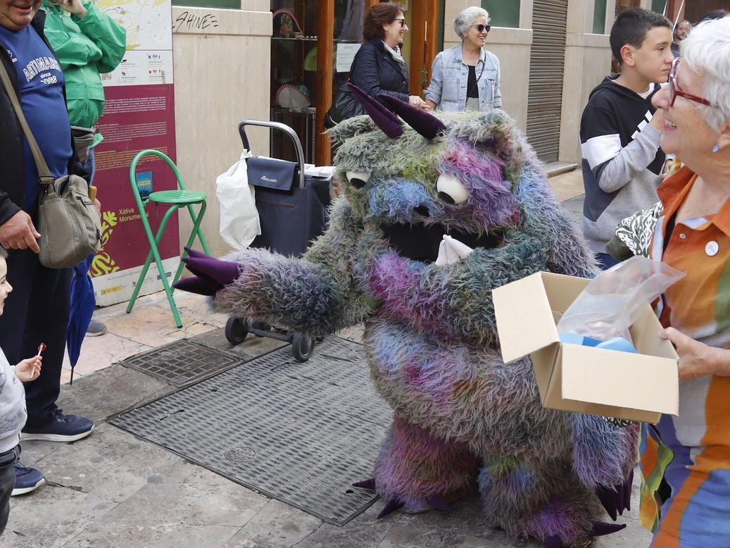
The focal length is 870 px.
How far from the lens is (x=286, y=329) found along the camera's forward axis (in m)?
2.85

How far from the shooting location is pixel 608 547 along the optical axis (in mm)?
2964

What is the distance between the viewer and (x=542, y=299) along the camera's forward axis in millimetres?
1700

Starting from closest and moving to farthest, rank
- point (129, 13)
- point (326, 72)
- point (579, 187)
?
point (129, 13), point (326, 72), point (579, 187)

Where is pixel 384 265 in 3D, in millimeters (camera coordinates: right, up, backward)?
(63, 30, -2704)

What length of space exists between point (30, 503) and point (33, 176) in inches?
45.7

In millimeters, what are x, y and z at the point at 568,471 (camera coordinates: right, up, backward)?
(670, -644, -2870)

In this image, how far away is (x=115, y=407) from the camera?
13.0ft

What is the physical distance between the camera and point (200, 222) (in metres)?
5.54

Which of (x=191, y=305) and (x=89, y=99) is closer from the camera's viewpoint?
(x=89, y=99)

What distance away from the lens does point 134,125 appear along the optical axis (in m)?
5.28

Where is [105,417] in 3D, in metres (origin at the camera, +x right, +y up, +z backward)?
(-1.11, -0.61, -3.87)

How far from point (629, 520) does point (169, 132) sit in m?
3.68

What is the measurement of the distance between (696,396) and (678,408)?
136 mm

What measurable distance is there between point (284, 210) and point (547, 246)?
2168 millimetres

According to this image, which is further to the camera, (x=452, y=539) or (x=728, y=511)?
(x=452, y=539)

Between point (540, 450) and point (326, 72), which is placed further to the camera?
point (326, 72)

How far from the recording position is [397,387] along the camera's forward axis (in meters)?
2.80

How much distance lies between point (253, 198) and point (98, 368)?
1.13 metres

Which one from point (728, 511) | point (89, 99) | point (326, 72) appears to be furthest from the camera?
point (326, 72)

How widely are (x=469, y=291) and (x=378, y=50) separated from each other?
145 inches

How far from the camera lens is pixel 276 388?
427 cm

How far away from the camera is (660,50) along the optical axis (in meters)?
3.24
